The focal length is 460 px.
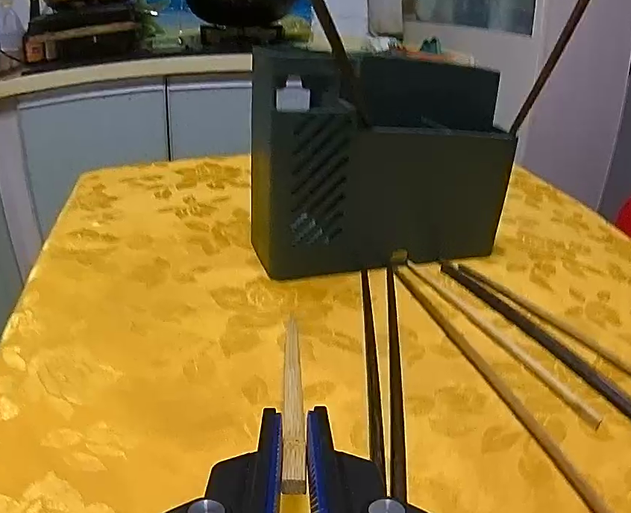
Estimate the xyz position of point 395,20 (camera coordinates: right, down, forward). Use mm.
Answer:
(278, -806, 1406)

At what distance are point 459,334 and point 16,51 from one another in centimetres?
148.2

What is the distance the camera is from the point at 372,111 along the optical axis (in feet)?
1.128

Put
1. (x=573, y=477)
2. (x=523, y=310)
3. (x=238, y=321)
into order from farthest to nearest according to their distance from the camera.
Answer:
1. (x=523, y=310)
2. (x=238, y=321)
3. (x=573, y=477)

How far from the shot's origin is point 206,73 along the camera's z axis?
96.9 centimetres

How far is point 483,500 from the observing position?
0.604 ft

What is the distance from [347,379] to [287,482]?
146 mm

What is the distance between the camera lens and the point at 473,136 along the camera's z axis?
0.332m

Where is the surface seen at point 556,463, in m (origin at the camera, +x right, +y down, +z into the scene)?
(0.130, 0.104, 0.201)

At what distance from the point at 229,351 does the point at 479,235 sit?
0.240 metres

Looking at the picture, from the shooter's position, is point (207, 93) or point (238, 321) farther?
point (207, 93)

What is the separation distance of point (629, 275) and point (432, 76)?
0.292 meters

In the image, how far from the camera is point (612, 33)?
82.7 centimetres

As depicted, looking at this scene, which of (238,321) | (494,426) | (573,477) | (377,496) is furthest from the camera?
(238,321)

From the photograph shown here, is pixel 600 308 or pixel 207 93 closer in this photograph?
pixel 600 308

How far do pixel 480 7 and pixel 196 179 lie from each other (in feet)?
3.114

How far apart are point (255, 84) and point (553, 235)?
0.356m

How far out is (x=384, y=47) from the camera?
1.402 metres

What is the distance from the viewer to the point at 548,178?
3.224 feet

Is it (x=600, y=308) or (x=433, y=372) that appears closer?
(x=433, y=372)

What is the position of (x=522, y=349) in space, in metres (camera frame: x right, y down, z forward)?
(0.142, 0.060, 0.288)

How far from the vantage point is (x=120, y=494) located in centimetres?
17.3

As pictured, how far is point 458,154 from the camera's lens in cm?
33.6
